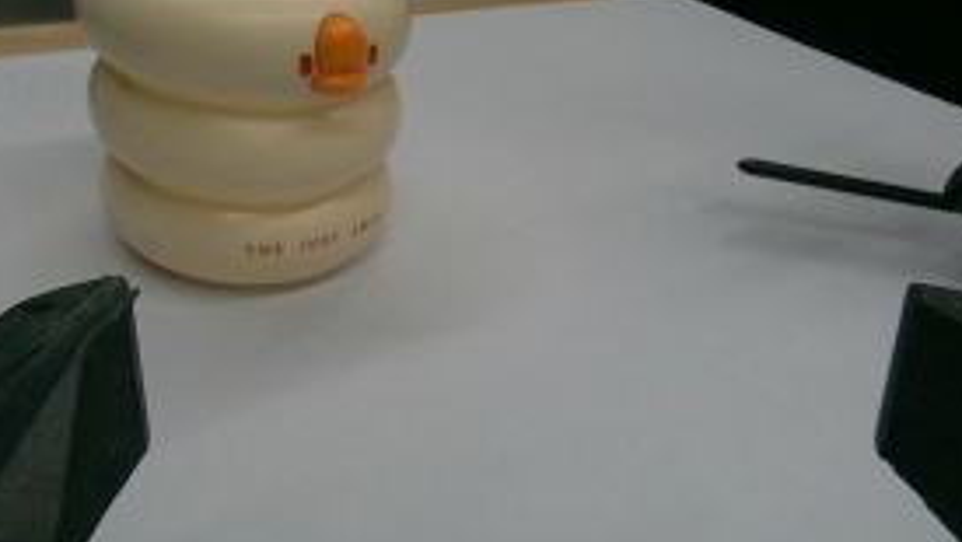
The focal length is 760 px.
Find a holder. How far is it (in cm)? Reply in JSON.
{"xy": [243, 106], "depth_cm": 21.6}
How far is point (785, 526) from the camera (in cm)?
20.8
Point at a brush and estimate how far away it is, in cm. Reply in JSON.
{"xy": [848, 183], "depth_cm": 33.6}
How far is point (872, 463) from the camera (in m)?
0.234
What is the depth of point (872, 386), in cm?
26.6
